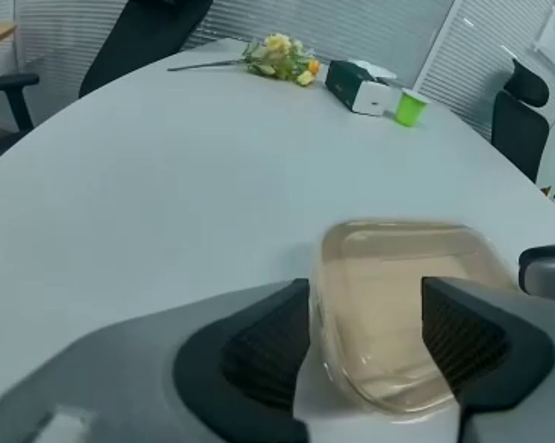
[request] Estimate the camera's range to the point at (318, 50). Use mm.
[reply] 694 mm.
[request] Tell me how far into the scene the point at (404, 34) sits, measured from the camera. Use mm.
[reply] 574 mm.
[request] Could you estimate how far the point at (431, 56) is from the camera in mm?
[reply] 604 mm.
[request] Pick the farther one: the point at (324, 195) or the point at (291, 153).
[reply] The point at (291, 153).
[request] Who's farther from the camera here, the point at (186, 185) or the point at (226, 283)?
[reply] The point at (186, 185).
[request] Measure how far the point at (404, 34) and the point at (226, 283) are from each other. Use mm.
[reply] 964 mm.
